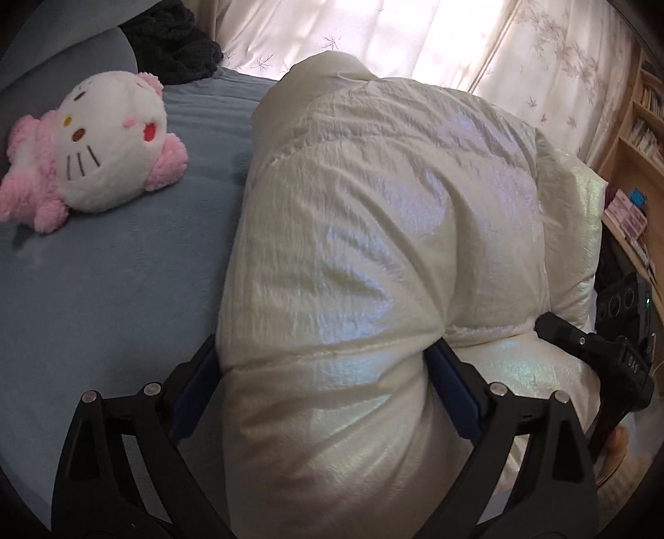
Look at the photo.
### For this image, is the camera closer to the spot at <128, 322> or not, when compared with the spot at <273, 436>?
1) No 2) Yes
1)

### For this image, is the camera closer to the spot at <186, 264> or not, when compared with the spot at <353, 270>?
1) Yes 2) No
2)

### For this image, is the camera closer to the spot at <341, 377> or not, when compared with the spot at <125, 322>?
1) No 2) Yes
2)

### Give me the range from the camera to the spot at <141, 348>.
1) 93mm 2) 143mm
2)

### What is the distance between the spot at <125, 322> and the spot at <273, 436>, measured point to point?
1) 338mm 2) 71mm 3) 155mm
3)

